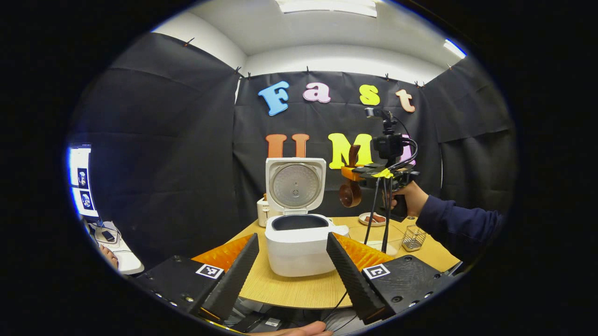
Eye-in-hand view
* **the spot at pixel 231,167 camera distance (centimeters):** 97.9
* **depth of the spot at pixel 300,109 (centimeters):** 101.4
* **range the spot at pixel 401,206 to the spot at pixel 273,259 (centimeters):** 32.8
